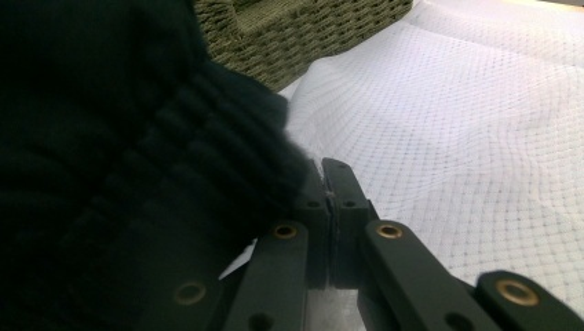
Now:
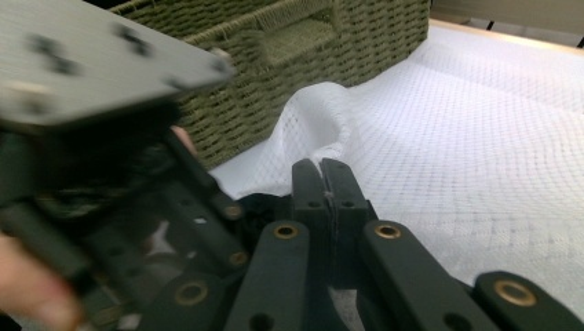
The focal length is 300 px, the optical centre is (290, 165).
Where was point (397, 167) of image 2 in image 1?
[382, 139]
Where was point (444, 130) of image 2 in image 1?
[433, 96]
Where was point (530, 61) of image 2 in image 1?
[528, 16]
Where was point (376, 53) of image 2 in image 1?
[357, 18]
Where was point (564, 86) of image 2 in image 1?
[564, 41]
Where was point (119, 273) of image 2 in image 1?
moved
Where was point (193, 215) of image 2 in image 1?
moved
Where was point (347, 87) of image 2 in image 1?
[328, 57]
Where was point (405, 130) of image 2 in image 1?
[391, 99]
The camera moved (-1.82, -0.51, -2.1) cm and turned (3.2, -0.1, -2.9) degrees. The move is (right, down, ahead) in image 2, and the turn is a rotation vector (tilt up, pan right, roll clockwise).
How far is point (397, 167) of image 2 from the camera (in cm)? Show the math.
Same point in image 1: (382, 139)
Lens distortion: small
Corrected for the turn = (382, 139) rotated by (-3.2, 0.1, 2.9) degrees = (383, 160)
Disparity in x = 383 − 397 = -14 px
Pixels from centre = 383 − 290 = 93 px
Depth = (focal length × move right − pixels from centre × move ahead) / disparity = (300 × (-1.82) − 93 × (-2.1)) / (-14) = (-546 − (-195.3)) / (-14) = -350.7 / (-14) = 25.1 cm
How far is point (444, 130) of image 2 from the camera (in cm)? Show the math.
Same point in image 1: (433, 96)
Lens distortion: small
Corrected for the turn = (433, 96) rotated by (-3.2, 0.1, 2.9) degrees = (435, 121)
Disparity in x = 435 − 444 = -9 px, too small to triangulate
Depth by eye ≈ 27.5 cm
